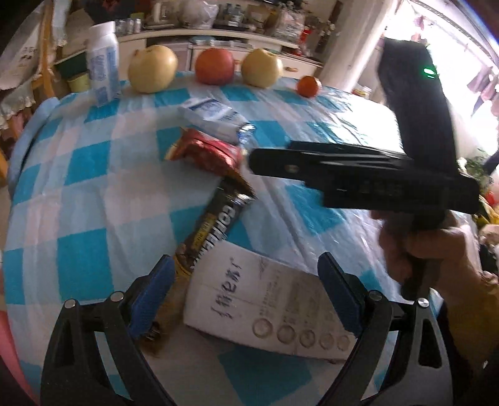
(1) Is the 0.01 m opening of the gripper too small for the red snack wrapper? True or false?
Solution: true
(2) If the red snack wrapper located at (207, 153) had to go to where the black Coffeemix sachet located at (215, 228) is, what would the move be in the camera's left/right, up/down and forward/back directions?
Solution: right by 0.012 m / down by 0.060 m / back by 0.026 m
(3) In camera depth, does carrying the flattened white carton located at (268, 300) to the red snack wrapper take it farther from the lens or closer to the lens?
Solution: farther
